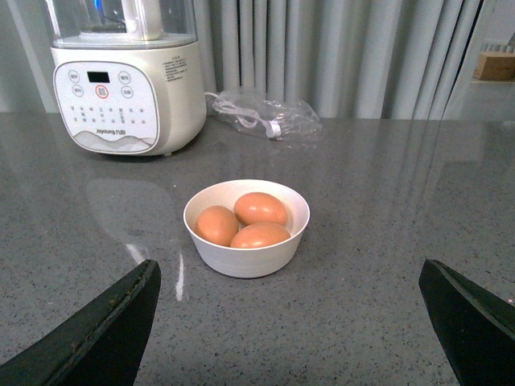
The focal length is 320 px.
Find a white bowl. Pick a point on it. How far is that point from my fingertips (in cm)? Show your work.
Where the fingertips would meet: pixel (283, 269), depth: about 10.0 cm
White bowl: pixel (231, 261), depth: about 26.9 cm
Forward = object depth - fingertip depth = 26.9 - 10.0 = 16.9 cm
Right of the fingertips: about -3.1 cm
Down from the fingertips: about 3.2 cm
Distance = sqrt(forward^2 + right^2 + down^2) = sqrt(16.9^2 + (-3.1)^2 + 3.2^2) = 17.5 cm
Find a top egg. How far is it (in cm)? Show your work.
Pixel: (256, 207)
Opposite edges: (234, 208), (285, 209)
Size in pixels = sqrt((285 - 234)^2 + (209 - 208)^2) = 51 px
Actual size: about 5.4 cm
Depth = focal length * actual size / size in pixels = 320 * 5.4 / 51 = 33.9 cm
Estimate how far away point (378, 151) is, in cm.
55.8
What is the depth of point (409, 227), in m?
0.361
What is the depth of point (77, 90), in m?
0.440
